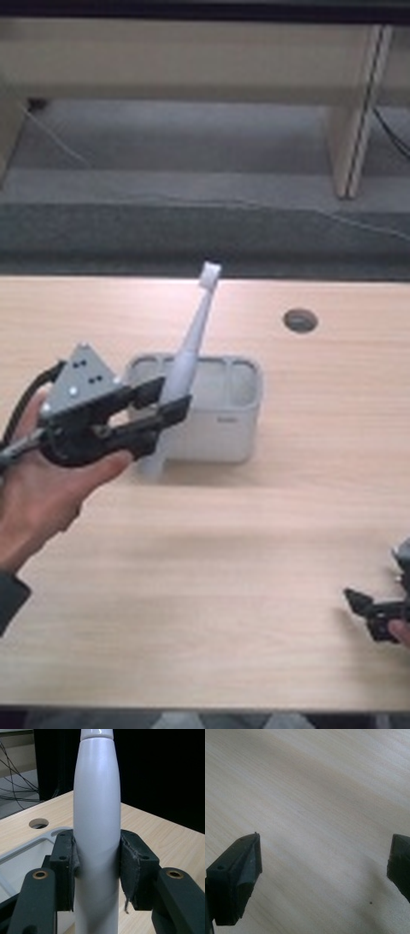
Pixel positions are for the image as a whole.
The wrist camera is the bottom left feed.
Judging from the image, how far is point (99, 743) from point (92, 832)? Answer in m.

0.042

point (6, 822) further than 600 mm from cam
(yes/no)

No

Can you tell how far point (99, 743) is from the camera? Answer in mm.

86

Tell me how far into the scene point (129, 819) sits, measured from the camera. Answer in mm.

519

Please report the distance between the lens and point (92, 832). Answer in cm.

8.6

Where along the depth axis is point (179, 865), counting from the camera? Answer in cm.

39.5

